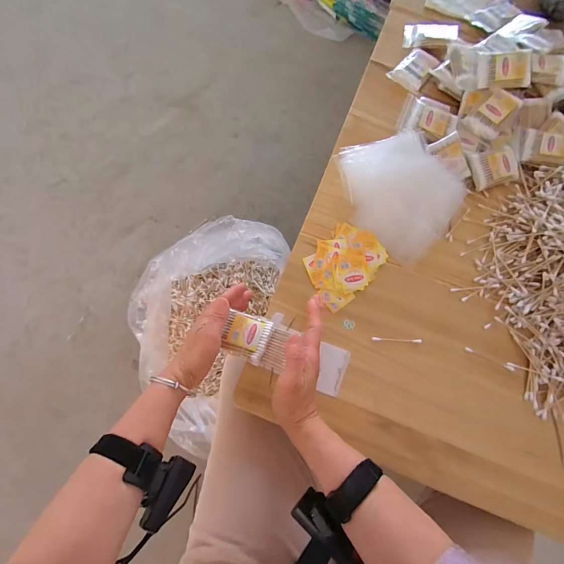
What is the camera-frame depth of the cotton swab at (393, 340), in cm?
43.0
